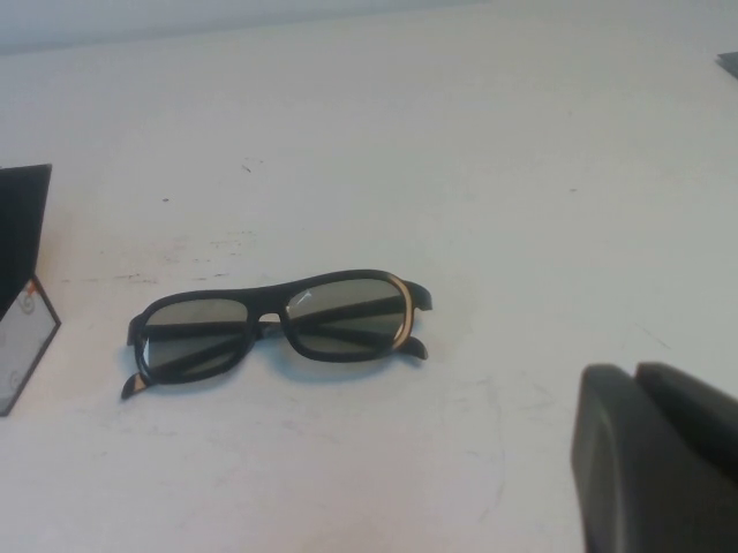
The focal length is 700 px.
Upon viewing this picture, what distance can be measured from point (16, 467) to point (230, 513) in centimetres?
10.8

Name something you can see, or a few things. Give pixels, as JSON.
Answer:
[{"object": "glasses", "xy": [278, 328]}]

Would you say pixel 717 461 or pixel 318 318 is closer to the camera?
pixel 717 461

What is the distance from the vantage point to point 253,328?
36.2 cm

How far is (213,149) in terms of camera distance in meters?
0.57

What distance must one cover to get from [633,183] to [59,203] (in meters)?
0.41

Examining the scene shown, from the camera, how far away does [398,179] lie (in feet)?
1.64

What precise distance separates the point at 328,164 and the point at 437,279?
0.556ft

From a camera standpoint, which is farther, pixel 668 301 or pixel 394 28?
pixel 394 28

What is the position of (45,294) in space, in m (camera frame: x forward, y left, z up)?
(0.394, 0.179, -0.002)

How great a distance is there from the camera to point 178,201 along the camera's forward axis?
0.51m

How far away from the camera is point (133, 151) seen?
58.8 centimetres

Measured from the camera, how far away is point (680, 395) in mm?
104

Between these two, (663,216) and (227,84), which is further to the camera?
(227,84)

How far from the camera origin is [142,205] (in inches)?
20.21

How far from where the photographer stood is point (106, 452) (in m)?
0.33

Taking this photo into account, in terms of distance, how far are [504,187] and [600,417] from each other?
1.270ft

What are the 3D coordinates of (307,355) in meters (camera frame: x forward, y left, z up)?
(0.347, 0.030, -0.032)
